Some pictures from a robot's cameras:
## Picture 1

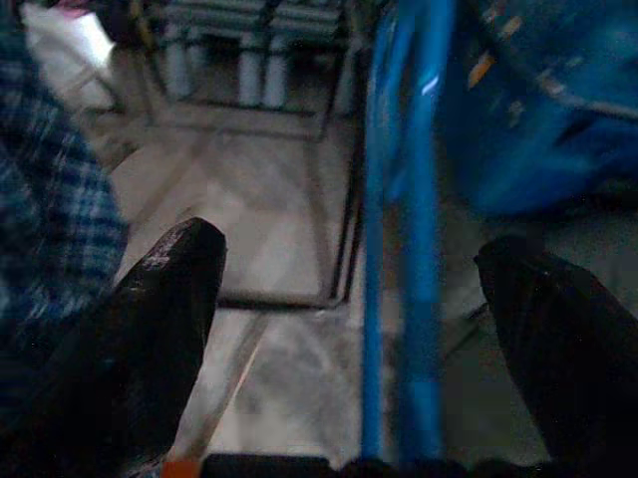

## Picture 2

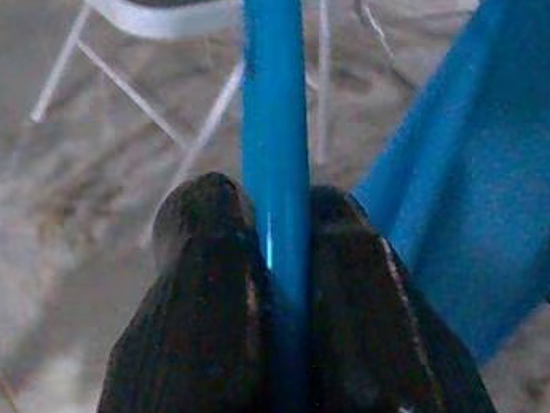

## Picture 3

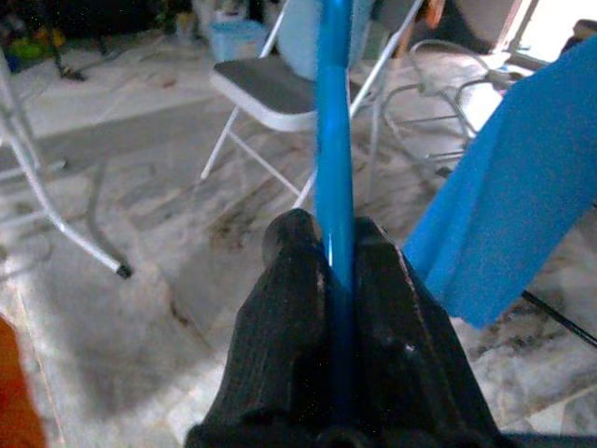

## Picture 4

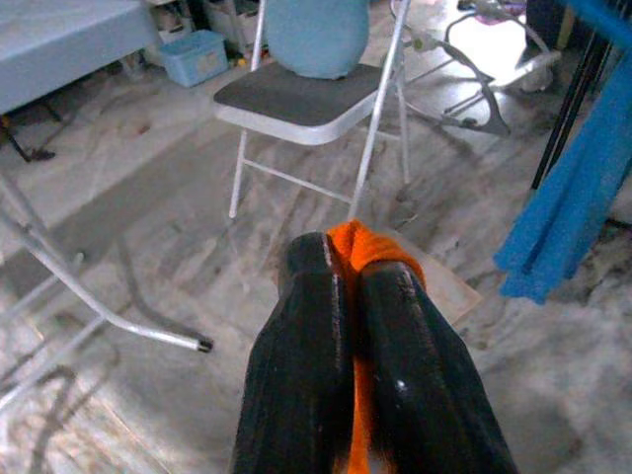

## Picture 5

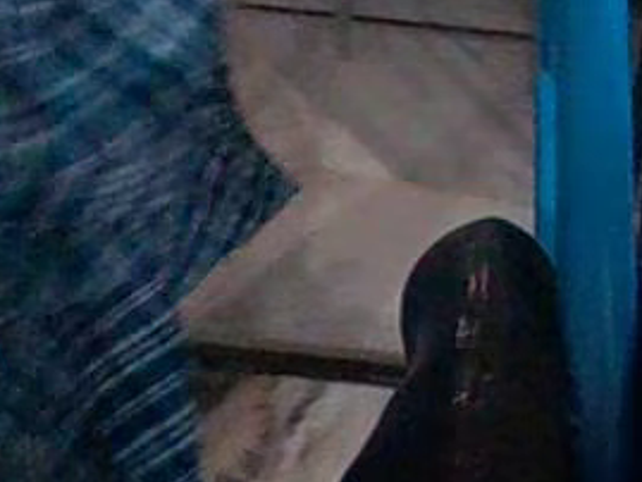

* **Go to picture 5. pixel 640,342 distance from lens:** 0.07 meters
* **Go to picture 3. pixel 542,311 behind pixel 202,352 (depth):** 0.19 meters
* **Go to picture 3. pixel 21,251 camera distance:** 0.97 meters
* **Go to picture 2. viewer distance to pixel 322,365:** 0.07 meters
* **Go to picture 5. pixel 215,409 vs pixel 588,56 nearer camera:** Pixel 588,56
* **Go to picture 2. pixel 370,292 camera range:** 0.07 meters
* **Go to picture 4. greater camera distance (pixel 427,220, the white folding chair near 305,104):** Pixel 427,220
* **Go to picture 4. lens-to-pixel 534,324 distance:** 0.90 meters
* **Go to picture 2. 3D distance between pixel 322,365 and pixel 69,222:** 1.03 meters
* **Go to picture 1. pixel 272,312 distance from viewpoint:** 0.85 meters
